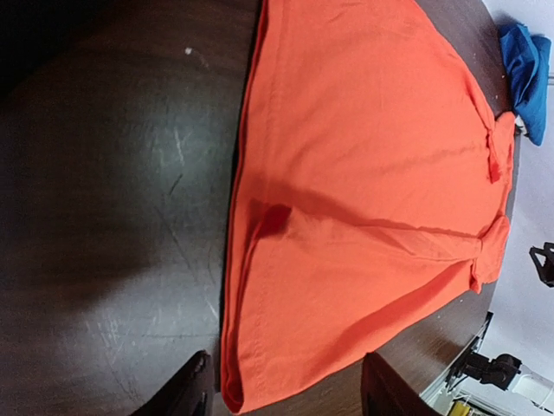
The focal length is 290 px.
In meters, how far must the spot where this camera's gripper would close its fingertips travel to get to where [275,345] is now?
0.079

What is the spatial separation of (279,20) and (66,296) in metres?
0.162

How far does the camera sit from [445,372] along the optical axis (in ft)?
1.628

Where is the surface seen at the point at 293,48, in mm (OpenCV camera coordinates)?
(5, -86, 133)

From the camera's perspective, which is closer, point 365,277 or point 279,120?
point 279,120

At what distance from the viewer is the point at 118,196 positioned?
0.339 ft

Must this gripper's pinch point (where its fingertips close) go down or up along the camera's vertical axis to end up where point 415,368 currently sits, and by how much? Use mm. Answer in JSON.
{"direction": "down", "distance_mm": 167}

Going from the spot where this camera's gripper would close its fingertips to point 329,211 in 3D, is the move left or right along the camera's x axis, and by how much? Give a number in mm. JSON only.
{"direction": "right", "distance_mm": 26}

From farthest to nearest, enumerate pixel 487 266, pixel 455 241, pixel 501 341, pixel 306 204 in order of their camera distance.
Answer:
pixel 501 341 > pixel 487 266 > pixel 455 241 > pixel 306 204

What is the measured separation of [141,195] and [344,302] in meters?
0.154

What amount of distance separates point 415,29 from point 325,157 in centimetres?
15.5

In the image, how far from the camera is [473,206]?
13.73 inches

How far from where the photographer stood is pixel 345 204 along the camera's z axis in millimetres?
181

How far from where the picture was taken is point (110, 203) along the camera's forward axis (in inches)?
4.01

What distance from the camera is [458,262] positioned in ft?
1.066

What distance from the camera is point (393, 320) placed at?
234 mm

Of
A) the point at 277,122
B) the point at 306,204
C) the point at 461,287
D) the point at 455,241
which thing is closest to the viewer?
the point at 277,122

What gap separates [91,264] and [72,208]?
0.080 ft

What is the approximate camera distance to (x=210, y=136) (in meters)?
0.122

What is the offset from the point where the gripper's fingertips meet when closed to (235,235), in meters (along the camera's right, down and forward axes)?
(-0.024, -0.044, 0.045)

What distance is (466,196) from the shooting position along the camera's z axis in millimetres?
320

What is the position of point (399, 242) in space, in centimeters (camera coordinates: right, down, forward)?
(9.3, 2.0, 22.3)

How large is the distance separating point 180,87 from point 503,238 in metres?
0.590

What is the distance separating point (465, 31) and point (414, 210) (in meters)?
0.263

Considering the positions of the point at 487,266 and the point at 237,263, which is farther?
the point at 487,266

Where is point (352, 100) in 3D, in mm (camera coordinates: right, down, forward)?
(42, -71, 167)

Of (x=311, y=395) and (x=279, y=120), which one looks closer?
(x=279, y=120)
